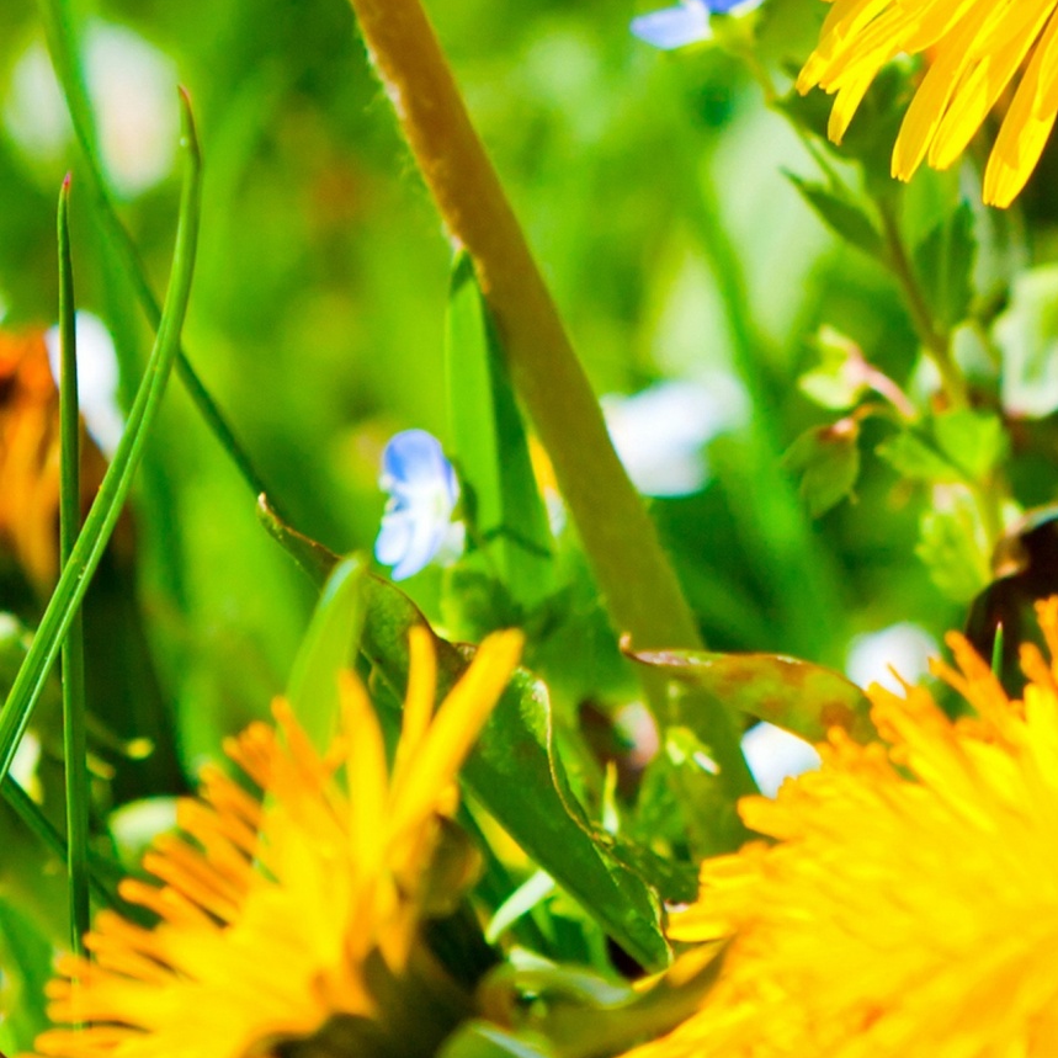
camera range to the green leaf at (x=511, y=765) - 22.8 centimeters
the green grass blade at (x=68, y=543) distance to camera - 22.9 centimeters
